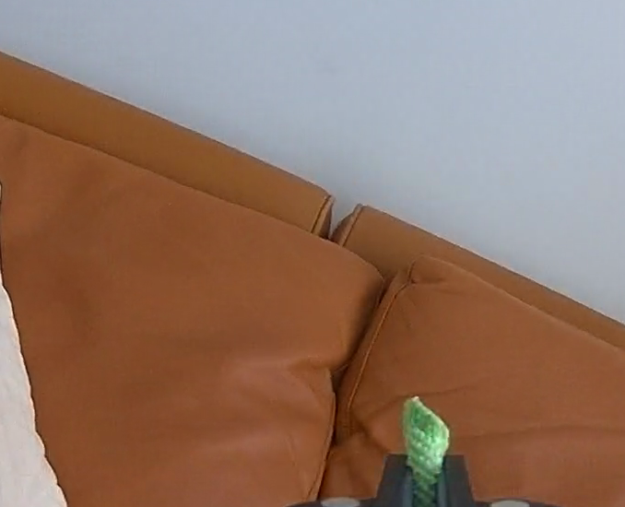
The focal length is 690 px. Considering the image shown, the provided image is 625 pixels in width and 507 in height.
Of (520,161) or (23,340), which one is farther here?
(520,161)

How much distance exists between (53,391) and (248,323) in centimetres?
19.9

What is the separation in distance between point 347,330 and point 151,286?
0.681 feet

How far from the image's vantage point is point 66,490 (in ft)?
1.726

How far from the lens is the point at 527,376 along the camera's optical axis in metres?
0.676

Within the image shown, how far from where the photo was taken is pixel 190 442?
57.9cm

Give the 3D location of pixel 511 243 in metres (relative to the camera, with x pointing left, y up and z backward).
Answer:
(-0.275, 0.015, -0.935)

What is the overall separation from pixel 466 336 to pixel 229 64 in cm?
52.2

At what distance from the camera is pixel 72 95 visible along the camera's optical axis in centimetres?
85.5

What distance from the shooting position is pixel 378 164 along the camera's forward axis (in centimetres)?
94.5

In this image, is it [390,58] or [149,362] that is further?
[390,58]

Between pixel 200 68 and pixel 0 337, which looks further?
pixel 200 68

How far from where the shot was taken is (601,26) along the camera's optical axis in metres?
0.933

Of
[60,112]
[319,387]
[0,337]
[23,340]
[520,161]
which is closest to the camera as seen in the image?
[0,337]

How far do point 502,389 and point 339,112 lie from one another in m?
0.463

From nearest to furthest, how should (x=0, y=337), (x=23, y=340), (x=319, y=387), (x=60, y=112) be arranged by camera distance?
(x=0, y=337)
(x=23, y=340)
(x=319, y=387)
(x=60, y=112)

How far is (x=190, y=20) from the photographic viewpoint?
95.5 centimetres

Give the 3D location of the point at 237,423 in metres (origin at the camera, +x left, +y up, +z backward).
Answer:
(0.069, -0.150, -0.602)

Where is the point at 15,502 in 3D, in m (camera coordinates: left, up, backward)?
(0.217, -0.169, -0.436)

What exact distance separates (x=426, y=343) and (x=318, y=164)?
1.162 feet

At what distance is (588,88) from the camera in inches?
36.87

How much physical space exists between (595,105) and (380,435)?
1.967ft

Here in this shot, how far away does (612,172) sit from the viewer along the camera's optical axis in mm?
936
